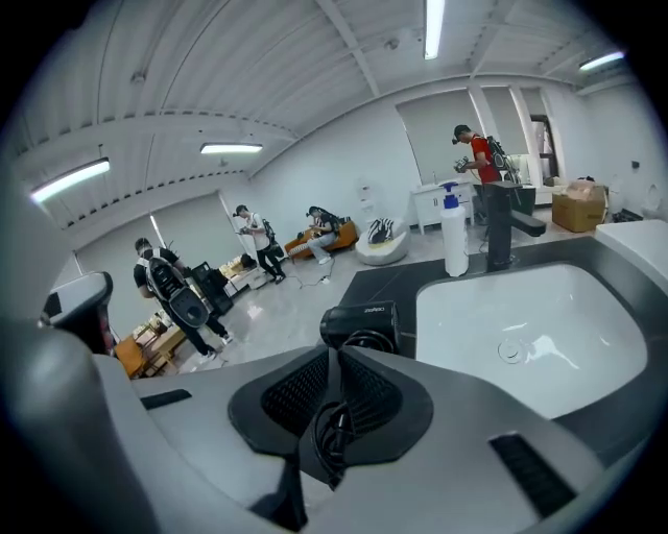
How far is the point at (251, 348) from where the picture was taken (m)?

1.564 meters

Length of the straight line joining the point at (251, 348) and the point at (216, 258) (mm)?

2576 millimeters

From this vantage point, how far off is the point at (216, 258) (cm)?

308.2 centimeters

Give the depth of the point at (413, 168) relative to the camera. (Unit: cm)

246.1 centimeters

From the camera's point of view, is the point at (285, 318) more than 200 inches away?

No

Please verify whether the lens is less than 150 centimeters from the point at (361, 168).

No

